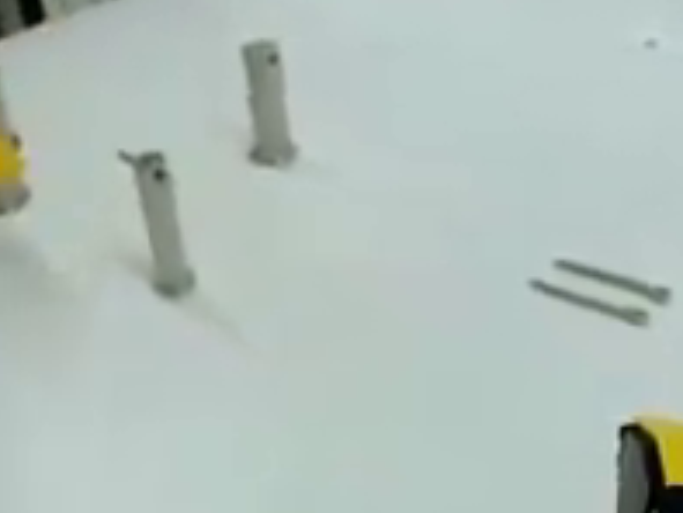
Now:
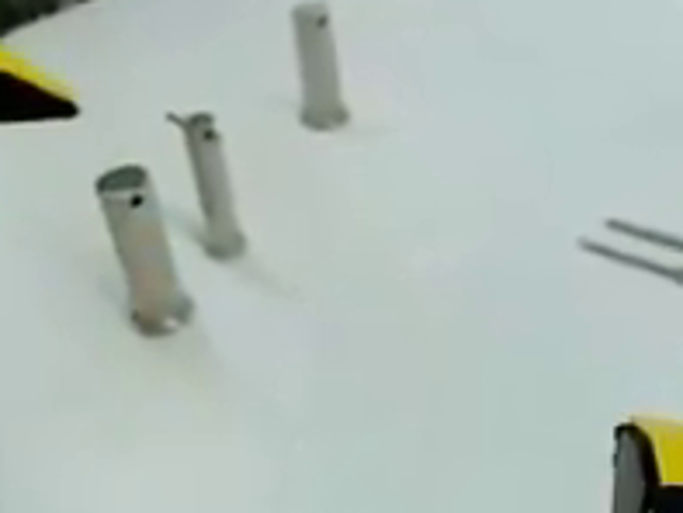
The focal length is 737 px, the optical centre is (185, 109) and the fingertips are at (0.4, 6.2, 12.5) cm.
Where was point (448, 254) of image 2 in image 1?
[400, 294]
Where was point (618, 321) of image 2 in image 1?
[570, 360]
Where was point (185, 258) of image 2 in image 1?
[135, 293]
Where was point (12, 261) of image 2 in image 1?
out of view
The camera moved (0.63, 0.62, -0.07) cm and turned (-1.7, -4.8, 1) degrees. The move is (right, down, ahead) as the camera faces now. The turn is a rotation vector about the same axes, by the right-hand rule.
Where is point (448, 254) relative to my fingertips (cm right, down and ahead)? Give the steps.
Match in image 1: (400, 294)
Lens distortion: too large to triangulate
Estimated depth ~ 27.6 cm
Right of the camera ~ 10.5 cm
Down from the camera ~ 5.8 cm
From the fingertips = (right, down, depth) - fingertips = (10.5, 5.8, 27.6) - (0.4, 6.2, 12.5) = (10.1, -0.4, 15.1) cm
Would closing now pinch that exact spot? no
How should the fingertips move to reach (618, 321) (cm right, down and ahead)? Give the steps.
Match in image 1: (570, 360)
Lens distortion: too large to triangulate
Estimated depth ~ 22.0 cm
Right of the camera ~ 15.3 cm
Down from the camera ~ 7.5 cm
From the fingertips = (right, down, depth) - fingertips = (15.3, 7.5, 22.0) - (0.4, 6.2, 12.5) = (14.9, 1.3, 9.5) cm
Would closing now pinch that exact spot? no
